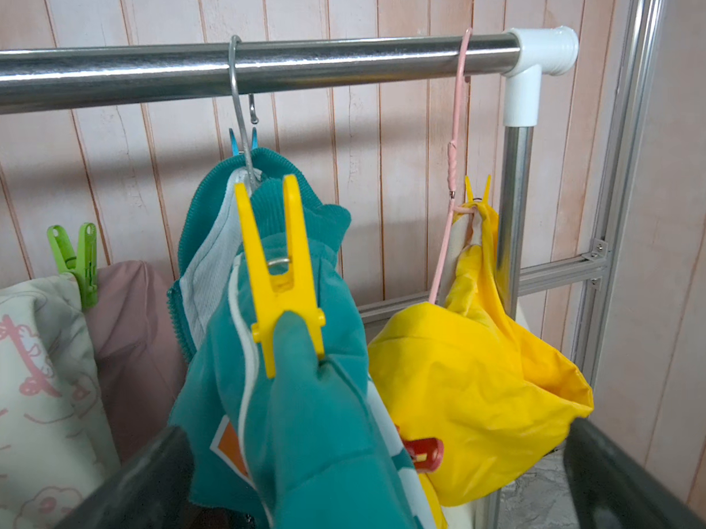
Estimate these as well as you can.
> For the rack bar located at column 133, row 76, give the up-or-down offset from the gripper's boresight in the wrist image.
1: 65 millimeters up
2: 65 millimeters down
1
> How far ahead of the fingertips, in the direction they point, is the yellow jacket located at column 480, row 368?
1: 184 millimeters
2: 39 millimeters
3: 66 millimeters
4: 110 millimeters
4
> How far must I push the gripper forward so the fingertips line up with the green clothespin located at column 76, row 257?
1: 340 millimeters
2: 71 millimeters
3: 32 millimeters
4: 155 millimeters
4
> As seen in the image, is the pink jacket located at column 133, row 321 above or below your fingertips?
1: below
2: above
2
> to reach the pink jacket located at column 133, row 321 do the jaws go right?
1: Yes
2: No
2
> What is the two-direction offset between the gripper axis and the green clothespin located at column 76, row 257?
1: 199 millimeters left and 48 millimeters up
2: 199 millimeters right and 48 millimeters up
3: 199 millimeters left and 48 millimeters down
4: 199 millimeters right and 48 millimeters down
3
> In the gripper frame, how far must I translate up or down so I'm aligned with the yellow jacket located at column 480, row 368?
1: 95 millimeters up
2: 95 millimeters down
2
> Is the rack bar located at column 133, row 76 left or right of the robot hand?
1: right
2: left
2
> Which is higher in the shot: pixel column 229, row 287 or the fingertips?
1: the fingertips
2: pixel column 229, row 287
2
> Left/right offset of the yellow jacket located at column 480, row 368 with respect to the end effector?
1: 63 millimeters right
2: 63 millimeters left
1
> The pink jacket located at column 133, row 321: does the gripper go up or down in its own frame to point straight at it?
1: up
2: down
2
